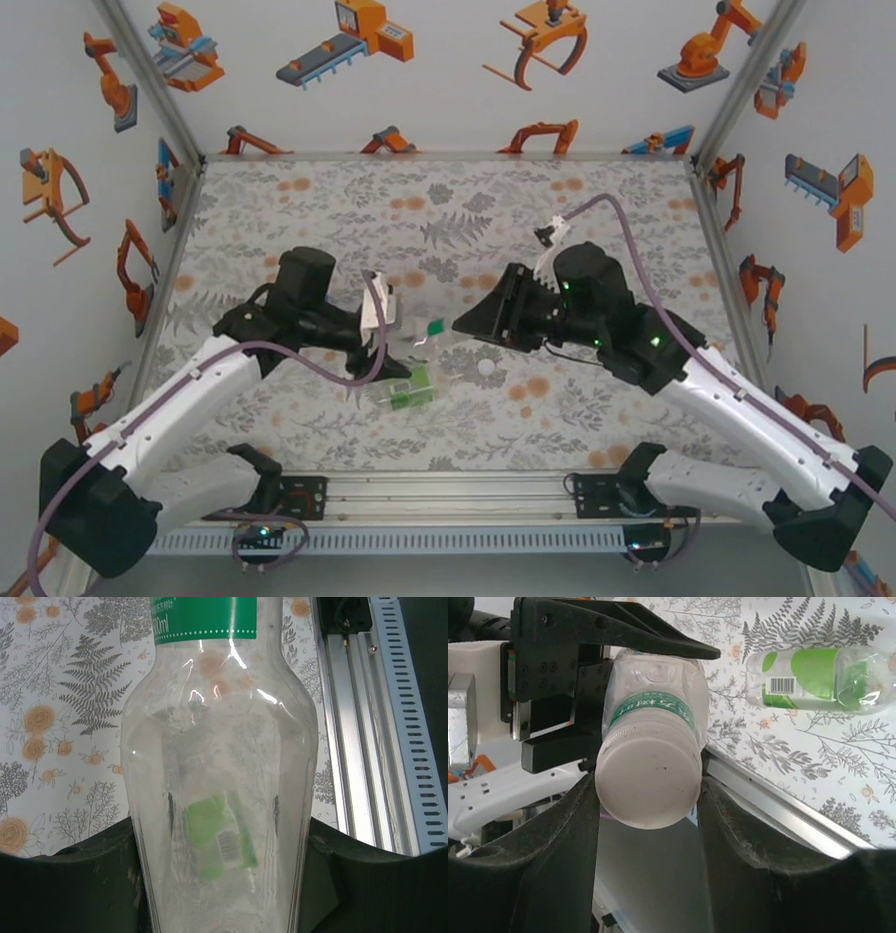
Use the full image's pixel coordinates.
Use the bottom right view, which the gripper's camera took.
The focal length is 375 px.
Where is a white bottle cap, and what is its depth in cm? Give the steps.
Position in the image: (646, 783)
Edge pixels: (635, 827), (662, 723)
Span in pixels = sqrt((662 - 635)**2 + (827 - 723)**2) = 107 px
Real span ~ 4.1 cm
Distance = focal length * real span / span in pixels = 375 * 4.1 / 107 = 14.4 cm
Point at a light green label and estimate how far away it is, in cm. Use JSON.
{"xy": [829, 678], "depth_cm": 30.6}
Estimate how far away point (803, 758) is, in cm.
39.9
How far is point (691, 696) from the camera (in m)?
0.196
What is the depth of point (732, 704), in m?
0.474
